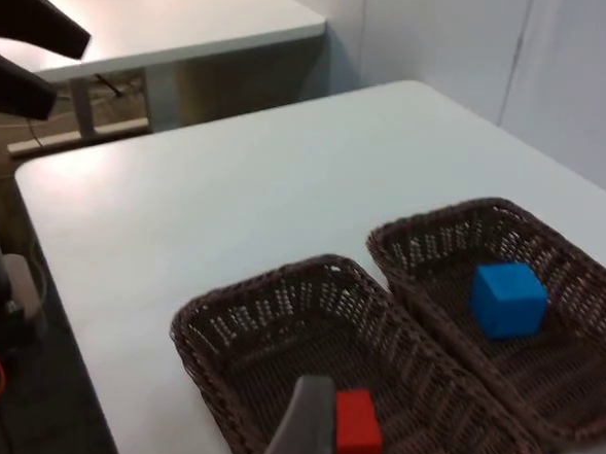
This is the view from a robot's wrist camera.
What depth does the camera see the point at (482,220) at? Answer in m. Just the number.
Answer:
0.696
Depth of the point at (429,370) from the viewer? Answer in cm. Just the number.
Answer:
52.1
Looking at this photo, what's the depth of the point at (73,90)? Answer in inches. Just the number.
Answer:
87.3
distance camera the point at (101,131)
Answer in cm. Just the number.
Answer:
241.3
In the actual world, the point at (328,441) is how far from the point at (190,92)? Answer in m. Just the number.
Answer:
1.915
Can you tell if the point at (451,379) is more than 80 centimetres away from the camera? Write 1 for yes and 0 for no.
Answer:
0
